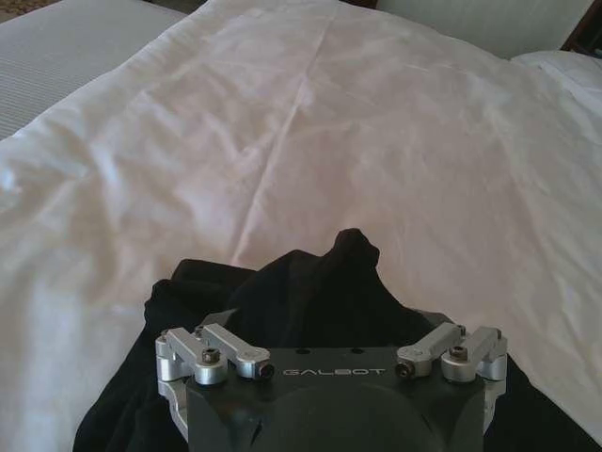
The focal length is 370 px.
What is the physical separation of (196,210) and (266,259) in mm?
94

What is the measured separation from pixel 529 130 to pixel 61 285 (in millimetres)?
838

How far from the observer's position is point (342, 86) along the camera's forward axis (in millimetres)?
689

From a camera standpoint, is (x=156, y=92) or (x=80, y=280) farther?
(x=156, y=92)

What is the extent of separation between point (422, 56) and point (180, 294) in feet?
3.037

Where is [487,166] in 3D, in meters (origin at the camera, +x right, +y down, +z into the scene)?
(0.309, -0.107, 0.615)

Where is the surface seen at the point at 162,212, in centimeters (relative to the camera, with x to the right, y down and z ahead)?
(-14.1, -1.8, 37.4)

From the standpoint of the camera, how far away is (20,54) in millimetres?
838

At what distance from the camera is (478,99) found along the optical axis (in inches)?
32.76

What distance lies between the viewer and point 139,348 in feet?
0.852

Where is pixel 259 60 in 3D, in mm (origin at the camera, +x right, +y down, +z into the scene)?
(-81, -317, 691)

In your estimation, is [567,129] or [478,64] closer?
[567,129]

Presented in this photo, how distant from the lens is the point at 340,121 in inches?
23.29

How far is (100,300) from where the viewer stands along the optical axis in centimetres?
28.4

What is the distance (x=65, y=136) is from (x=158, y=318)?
0.280 metres

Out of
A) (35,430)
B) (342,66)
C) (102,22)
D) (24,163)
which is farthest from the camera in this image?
(102,22)

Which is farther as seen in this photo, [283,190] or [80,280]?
[283,190]

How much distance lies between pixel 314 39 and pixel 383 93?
23.5cm

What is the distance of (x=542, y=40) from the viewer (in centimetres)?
293.9

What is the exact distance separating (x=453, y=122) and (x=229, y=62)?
0.435 metres

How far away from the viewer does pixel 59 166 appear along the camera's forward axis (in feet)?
1.267

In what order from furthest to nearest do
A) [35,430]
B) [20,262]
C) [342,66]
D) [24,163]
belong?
[342,66] → [24,163] → [20,262] → [35,430]

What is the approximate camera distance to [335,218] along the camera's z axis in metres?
0.423
